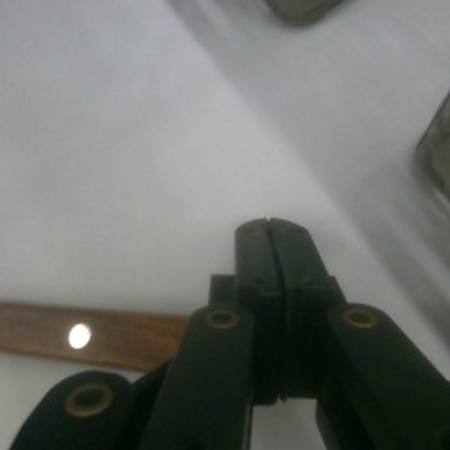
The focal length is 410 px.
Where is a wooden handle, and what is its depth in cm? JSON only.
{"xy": [134, 338], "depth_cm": 8.7}
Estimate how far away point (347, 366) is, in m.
0.060
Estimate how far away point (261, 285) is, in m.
0.075
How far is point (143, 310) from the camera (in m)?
0.114
